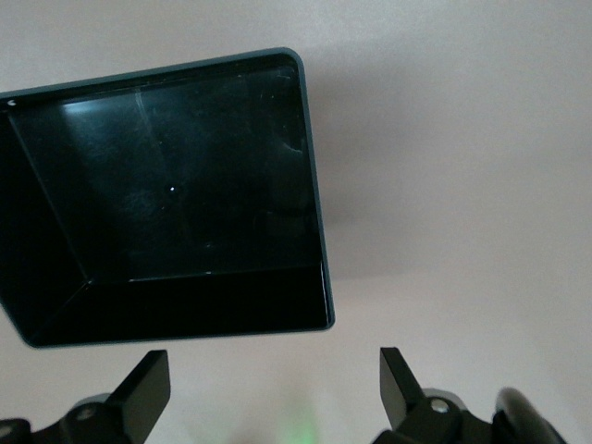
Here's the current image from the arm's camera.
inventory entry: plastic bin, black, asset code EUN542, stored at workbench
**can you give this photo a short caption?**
black bin below a robot gripper

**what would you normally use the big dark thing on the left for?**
holding or storing items

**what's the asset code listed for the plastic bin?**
EUN542

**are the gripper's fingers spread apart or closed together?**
spread apart

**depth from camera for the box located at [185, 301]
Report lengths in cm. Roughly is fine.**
40 cm.

